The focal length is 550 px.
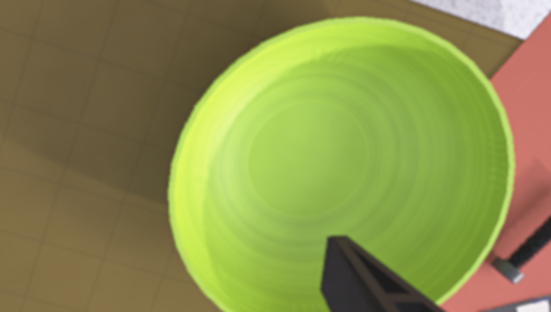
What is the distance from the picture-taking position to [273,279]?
0.370 meters

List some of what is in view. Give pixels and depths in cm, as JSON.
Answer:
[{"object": "bowl", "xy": [339, 165], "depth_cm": 38.1}, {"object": "bolt", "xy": [540, 239], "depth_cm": 42.8}]

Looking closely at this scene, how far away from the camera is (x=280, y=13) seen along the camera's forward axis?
0.343 metres

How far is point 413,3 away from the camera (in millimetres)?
365

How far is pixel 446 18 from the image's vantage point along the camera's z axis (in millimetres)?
375

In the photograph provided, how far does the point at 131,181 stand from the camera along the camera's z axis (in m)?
0.349

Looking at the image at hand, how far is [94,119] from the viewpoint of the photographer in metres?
0.329
